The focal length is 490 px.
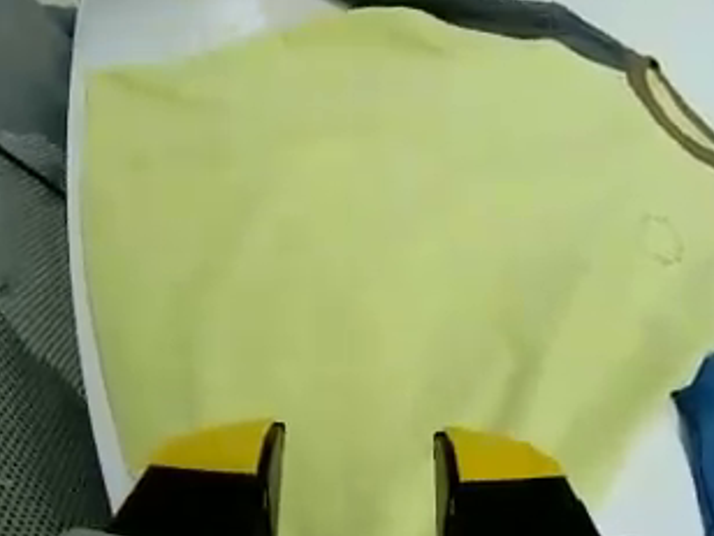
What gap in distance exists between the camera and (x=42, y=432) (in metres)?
0.164

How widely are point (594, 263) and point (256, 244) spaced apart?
0.550 feet

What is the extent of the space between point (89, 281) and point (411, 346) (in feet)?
0.496

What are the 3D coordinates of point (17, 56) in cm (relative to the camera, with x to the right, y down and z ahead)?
(-24.0, -14.1, 25.9)

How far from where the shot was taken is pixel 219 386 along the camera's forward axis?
187 millimetres

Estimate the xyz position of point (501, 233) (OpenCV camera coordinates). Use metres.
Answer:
(0.072, -0.016, 0.236)

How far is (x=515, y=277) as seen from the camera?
0.729 feet

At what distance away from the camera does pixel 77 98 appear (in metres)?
0.282

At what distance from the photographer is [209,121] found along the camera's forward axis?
0.881ft

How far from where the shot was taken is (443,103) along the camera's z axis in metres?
0.286

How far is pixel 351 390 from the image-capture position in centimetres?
19.0

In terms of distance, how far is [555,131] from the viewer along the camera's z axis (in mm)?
281

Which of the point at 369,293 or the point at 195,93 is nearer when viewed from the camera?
the point at 369,293

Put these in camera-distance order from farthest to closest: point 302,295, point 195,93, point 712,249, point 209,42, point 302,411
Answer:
point 209,42 > point 195,93 > point 712,249 > point 302,295 > point 302,411

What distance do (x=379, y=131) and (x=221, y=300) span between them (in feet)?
0.433

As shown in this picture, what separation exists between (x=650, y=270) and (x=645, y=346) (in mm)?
49

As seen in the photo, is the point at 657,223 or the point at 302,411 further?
the point at 657,223

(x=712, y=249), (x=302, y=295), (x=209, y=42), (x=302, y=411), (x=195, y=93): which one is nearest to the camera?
(x=302, y=411)

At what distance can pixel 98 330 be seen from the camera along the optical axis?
0.640 feet

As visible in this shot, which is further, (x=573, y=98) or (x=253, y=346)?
(x=573, y=98)

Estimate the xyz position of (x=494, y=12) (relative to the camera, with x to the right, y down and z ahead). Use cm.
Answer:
(11.9, -21.0, 35.8)

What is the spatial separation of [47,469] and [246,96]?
234 millimetres

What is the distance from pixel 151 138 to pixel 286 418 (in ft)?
0.589
